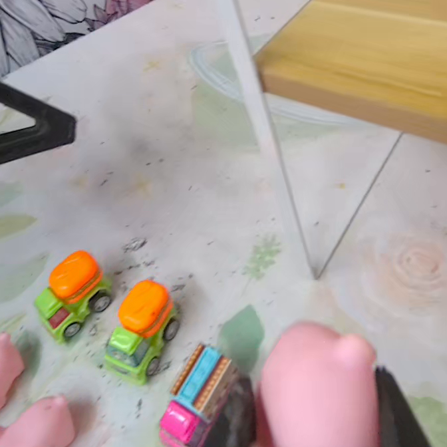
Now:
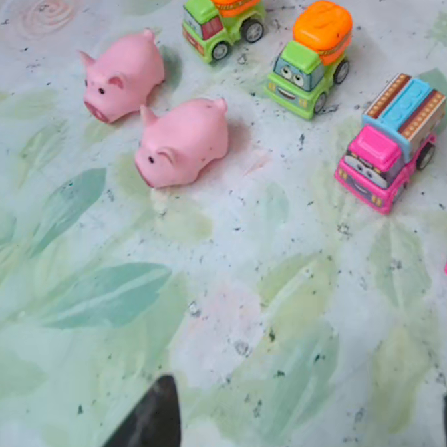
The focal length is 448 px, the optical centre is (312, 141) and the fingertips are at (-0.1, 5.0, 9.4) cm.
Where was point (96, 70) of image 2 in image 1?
out of view
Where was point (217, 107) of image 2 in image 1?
[57, 405]
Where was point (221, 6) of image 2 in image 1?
[64, 299]
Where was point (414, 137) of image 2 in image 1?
[207, 404]
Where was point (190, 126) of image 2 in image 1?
[31, 433]
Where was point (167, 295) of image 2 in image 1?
out of view
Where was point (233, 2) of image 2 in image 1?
[74, 293]
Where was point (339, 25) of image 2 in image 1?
[154, 304]
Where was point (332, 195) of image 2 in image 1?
out of view
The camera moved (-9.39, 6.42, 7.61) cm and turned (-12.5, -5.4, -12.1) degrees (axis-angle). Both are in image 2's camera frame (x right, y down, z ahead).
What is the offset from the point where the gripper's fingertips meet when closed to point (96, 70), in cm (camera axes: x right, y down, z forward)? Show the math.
Same point in image 1: out of view, so can't triangulate
Depth ≈ 22.7 cm
Right of the camera ≈ -10.9 cm
Down from the camera ≈ -3.4 cm
Offset = (right, down, depth) - fingertips = (-10.9, -3.4, 22.7) - (-0.1, 5.0, 9.4) = (-10.8, -8.4, 13.3) cm
Between the fingers? no
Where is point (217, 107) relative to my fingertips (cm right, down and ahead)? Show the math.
Same point in image 1: (57, 405)
Lens distortion: small, but non-square pixels can throw off triangulation
Depth ≈ 21.0 cm
Right of the camera = (x - centre x) * depth / focal length = (217 - 312) * 21.0 / 448 = -4.5 cm
Down from the camera = (y - centre y) * depth / focal length = (107 - 141) * 21.0 / 448 = -1.6 cm
Offset = (right, down, depth) - fingertips = (-4.5, -1.6, 21.0) - (-0.1, 5.0, 9.4) = (-4.4, -6.6, 11.6) cm
Between the fingers? no
